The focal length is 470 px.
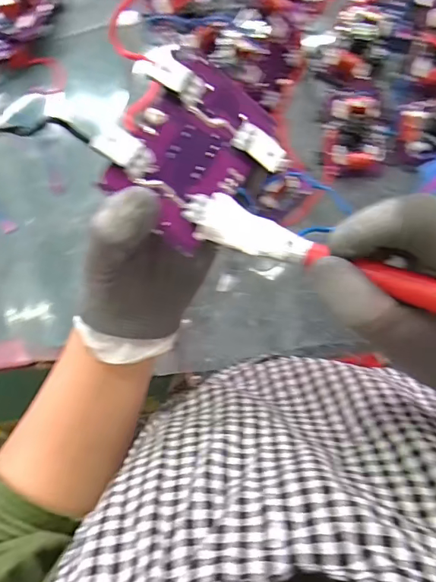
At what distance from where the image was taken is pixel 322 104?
1.772 feet

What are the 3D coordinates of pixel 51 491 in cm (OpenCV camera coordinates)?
(-10.6, 12.7, 29.5)

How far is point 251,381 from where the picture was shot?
355 millimetres

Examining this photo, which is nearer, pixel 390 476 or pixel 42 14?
pixel 390 476

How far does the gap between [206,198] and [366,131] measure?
344 mm

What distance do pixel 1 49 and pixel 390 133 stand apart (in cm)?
45.6

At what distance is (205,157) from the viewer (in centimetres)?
26.3

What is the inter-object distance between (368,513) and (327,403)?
0.387 ft

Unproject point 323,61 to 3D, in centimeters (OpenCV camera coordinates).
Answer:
(11.9, -26.1, 52.9)

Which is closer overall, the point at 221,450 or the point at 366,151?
the point at 221,450

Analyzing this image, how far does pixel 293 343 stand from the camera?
0.553m

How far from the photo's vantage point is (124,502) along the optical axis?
8.99 inches

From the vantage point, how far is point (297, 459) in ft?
0.767

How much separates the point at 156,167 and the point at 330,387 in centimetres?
18.2

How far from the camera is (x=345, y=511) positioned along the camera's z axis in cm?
18.9

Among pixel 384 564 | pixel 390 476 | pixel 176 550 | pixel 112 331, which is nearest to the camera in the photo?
pixel 384 564

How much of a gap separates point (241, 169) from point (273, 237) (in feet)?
0.164

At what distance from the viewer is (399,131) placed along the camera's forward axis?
52.6cm

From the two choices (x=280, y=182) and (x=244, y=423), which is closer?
(x=244, y=423)

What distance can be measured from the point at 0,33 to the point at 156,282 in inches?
17.14

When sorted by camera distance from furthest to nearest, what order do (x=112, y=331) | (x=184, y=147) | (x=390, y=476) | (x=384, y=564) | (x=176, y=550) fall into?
(x=112, y=331) > (x=184, y=147) > (x=390, y=476) > (x=176, y=550) > (x=384, y=564)

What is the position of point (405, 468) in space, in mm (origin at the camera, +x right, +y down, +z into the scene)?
(94, 88, 232)

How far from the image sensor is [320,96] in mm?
539
